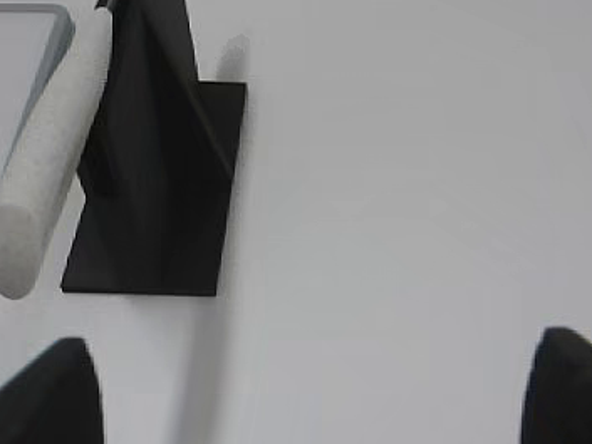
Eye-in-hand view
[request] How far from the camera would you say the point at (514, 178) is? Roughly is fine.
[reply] The picture puts the point at (514, 178) at a depth of 452 mm.
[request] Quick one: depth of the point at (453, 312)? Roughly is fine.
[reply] The point at (453, 312) is at a depth of 400 mm.
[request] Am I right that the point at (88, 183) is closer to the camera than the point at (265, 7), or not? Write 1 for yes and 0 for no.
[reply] 1
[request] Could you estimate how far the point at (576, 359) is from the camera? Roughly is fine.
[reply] From where the picture was taken, the point at (576, 359) is about 105 mm away.
